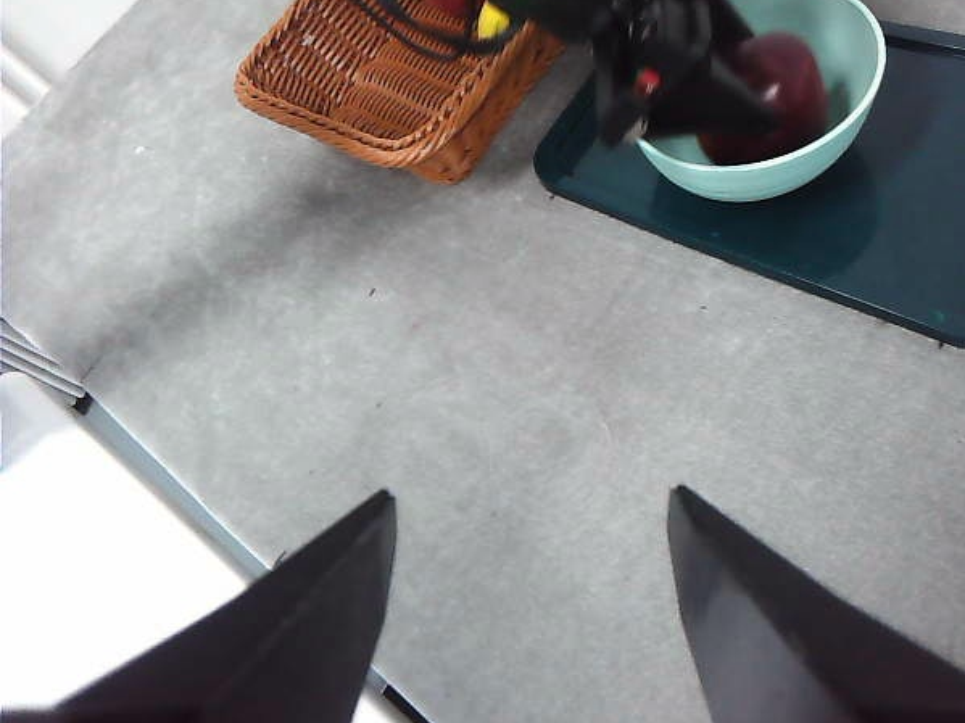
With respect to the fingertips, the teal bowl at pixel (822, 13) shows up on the right side of the frame.
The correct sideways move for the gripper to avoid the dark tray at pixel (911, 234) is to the left.
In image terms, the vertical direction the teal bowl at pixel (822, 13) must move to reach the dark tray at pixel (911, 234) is down.
